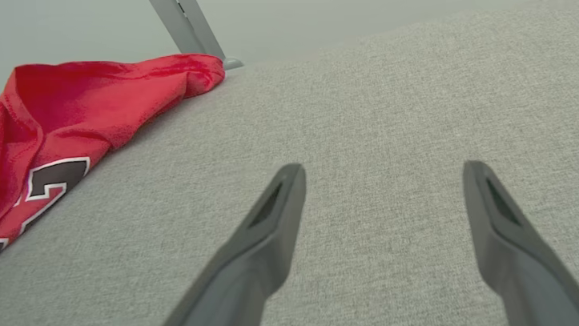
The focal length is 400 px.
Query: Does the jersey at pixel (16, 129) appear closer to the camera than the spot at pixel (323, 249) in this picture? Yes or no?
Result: No
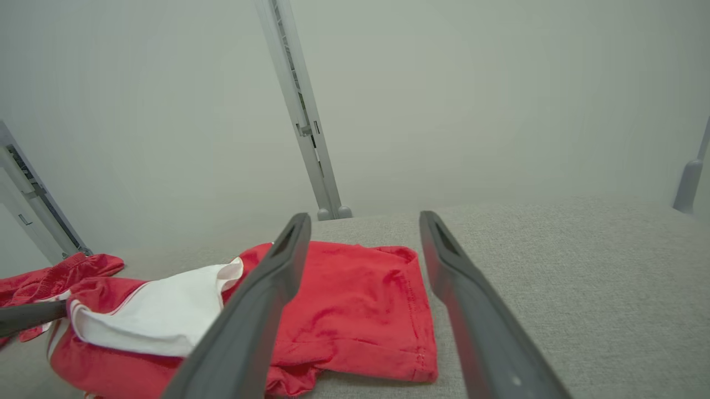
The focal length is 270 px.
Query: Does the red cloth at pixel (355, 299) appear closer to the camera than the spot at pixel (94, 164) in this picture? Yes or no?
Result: Yes
